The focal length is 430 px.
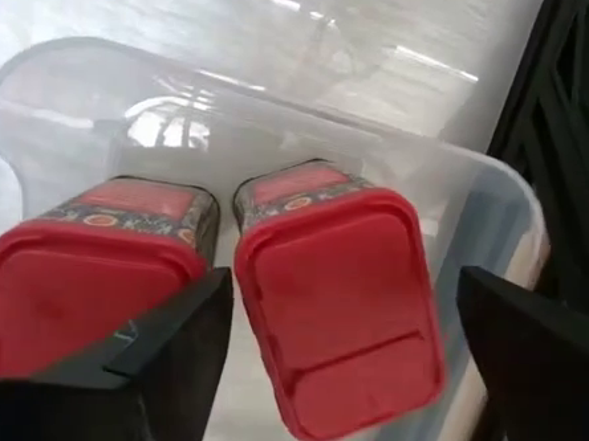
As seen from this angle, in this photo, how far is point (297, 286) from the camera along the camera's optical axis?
0.343 feet

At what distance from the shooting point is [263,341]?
0.11 meters

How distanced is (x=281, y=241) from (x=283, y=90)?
0.10m

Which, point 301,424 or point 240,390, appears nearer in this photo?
point 301,424

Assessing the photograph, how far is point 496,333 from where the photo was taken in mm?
87

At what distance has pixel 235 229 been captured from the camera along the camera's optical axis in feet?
0.60

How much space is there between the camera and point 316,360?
0.11m

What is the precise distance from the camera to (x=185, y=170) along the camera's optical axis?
180mm

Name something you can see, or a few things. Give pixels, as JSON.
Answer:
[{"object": "clear tray", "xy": [53, 88]}]

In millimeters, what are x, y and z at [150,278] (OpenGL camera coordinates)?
(-32, -13, -100)

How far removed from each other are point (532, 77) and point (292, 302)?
0.493ft

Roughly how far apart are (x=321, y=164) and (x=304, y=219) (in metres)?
0.07

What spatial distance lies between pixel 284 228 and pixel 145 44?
4.26 inches

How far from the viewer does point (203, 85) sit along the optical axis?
0.566 feet

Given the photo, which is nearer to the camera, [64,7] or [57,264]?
[57,264]

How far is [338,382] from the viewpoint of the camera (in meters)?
0.11

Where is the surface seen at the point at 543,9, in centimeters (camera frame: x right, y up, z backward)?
(10.8, 9.2, -18.1)
